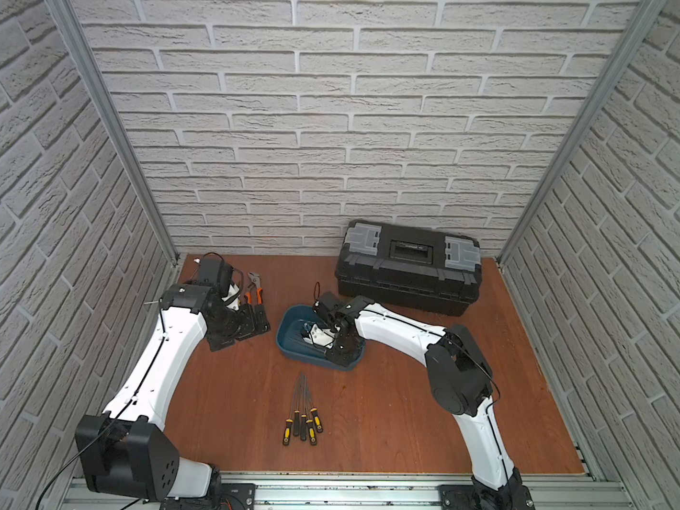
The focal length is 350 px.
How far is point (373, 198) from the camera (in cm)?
109.2
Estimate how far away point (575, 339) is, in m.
0.917
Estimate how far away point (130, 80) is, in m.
0.829
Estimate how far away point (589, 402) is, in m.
0.867
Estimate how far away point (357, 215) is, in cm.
114.1
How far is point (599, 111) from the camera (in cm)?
84.5
